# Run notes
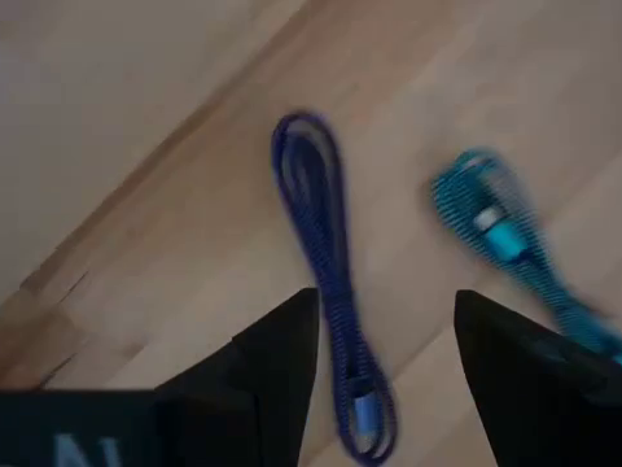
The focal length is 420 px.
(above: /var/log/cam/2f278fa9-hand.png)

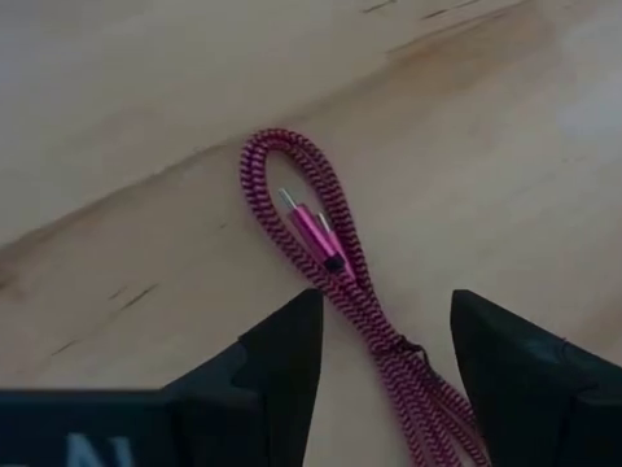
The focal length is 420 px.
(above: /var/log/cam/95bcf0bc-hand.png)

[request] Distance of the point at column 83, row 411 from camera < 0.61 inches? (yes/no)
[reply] No
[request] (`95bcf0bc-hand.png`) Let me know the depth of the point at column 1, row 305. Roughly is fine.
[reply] I'd say 5 inches.
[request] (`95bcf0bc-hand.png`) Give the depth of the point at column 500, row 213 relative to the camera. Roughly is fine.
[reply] It's roughly 6 inches from the lens.
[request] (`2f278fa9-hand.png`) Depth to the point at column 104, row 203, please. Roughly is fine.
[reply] 6 inches, roughly.
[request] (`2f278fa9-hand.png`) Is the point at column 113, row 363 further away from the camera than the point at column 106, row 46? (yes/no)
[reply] Yes
